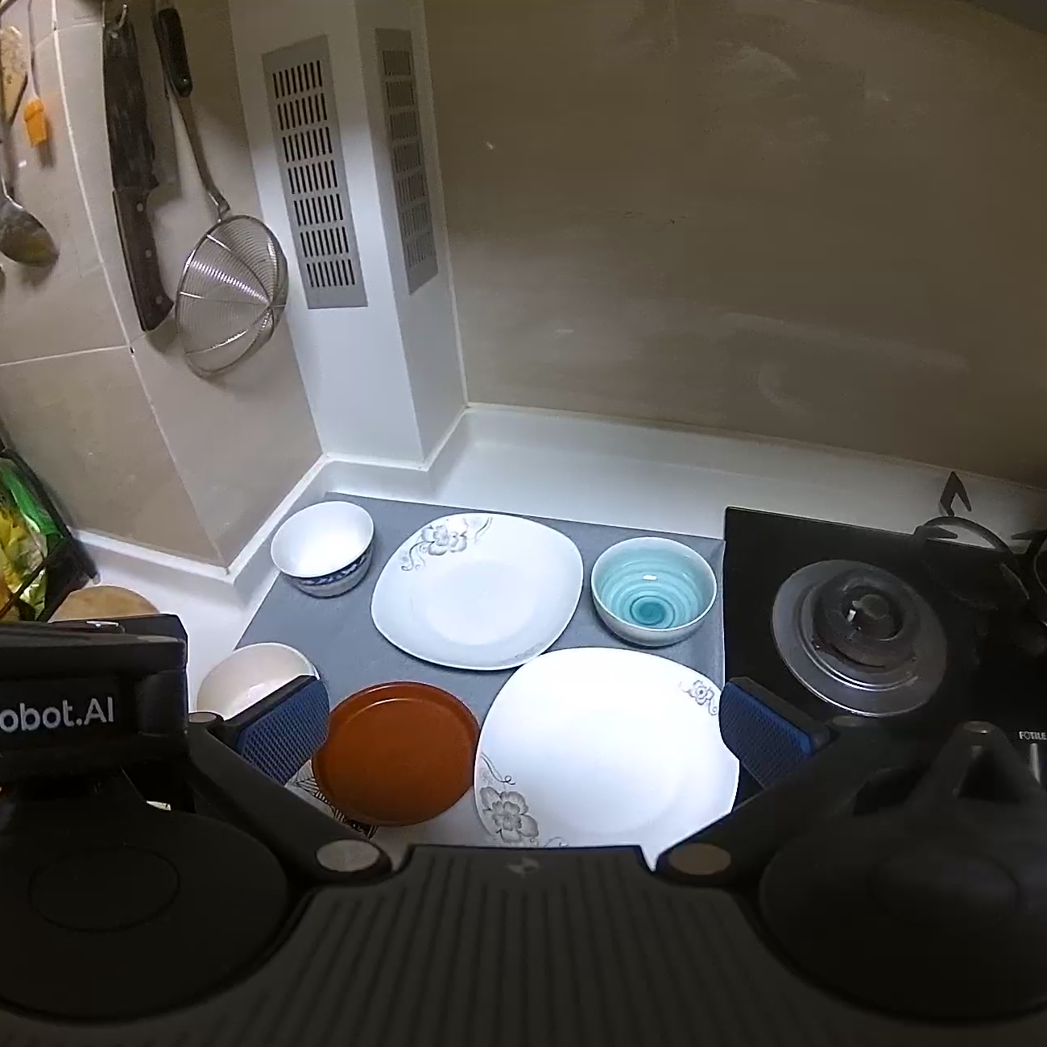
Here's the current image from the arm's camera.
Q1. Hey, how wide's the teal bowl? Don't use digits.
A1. Twelve centimetres.

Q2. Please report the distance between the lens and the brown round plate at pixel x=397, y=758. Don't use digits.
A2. Forty-nine centimetres.

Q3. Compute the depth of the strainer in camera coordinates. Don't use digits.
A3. Forty-eight centimetres.

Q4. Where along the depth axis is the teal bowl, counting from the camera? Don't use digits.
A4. Sixty-one centimetres.

